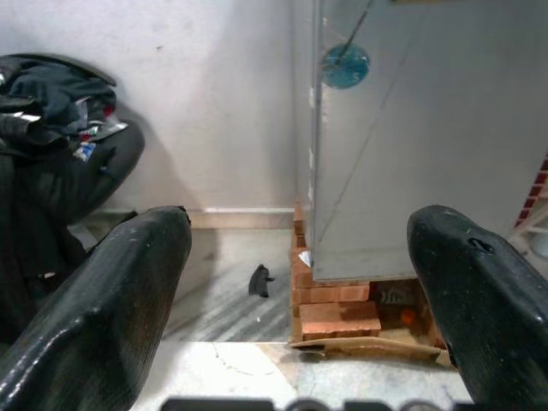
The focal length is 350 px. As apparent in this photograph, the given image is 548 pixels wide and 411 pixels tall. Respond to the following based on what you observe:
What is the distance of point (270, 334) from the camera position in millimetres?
938

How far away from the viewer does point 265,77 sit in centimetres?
100.0

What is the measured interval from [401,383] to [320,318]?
0.236 metres

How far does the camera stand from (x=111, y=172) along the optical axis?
0.829 m

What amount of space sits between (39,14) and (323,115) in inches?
34.90

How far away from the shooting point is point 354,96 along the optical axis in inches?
22.33

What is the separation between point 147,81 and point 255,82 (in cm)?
32.0

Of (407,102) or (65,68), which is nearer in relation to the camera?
(407,102)

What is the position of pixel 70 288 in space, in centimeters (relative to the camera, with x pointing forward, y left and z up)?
(6.1, 3.6, -1.5)

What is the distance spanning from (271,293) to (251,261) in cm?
15.0

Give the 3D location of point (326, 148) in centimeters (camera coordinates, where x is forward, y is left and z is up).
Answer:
(62.0, -8.8, 9.8)

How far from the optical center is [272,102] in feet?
3.405

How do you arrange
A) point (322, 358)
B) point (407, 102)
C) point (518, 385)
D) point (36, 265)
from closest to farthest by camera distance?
point (518, 385)
point (407, 102)
point (36, 265)
point (322, 358)

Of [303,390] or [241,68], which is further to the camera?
[241,68]

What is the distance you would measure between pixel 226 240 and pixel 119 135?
0.507m

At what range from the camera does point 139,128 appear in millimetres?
1006

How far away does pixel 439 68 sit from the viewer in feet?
1.798

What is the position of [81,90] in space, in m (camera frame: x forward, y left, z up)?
(0.890, 0.499, 0.290)

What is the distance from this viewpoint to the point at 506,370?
0.205 ft

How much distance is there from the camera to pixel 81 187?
74.7cm

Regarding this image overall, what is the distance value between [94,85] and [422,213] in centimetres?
103.1

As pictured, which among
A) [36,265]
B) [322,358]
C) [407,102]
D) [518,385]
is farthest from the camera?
[322,358]
